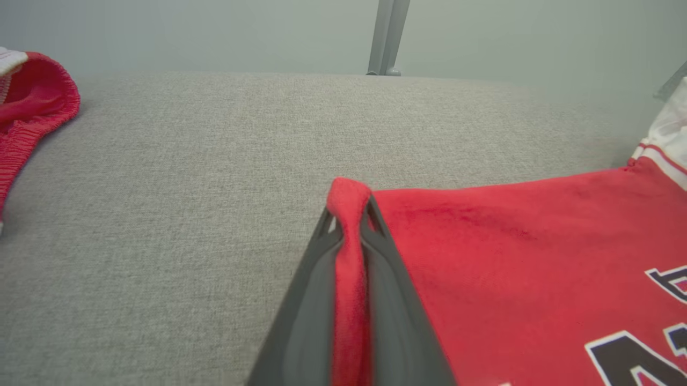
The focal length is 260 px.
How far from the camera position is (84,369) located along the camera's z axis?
0.327 feet

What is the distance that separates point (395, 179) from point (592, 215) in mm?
135

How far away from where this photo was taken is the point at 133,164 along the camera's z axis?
173 millimetres

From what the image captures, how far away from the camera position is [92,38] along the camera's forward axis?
426mm

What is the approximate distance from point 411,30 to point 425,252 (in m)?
0.572

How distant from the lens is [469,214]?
0.158 metres

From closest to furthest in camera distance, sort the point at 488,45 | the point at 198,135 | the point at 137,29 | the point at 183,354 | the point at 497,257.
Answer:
the point at 183,354 → the point at 497,257 → the point at 198,135 → the point at 137,29 → the point at 488,45

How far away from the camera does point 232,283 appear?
12.9cm

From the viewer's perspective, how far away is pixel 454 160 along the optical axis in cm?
21.2

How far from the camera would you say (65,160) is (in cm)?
16.9

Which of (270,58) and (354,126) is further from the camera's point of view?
(270,58)

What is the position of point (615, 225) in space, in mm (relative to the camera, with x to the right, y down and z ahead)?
(183, 27, 168)

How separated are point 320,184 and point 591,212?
18.7cm

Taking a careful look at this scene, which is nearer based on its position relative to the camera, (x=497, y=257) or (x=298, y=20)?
(x=497, y=257)

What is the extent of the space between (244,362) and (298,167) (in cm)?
11.8

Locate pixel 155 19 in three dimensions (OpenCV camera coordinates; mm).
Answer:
(-322, -286, 431)

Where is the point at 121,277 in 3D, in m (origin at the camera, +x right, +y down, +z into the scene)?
(-0.110, 0.045, 0.124)

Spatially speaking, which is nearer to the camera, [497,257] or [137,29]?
[497,257]

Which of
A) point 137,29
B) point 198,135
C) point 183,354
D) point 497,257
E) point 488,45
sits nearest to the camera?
point 183,354

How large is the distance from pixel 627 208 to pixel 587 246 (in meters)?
0.062

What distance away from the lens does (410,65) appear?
626 millimetres

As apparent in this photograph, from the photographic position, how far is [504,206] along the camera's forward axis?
163mm

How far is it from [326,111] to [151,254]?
6.77 inches
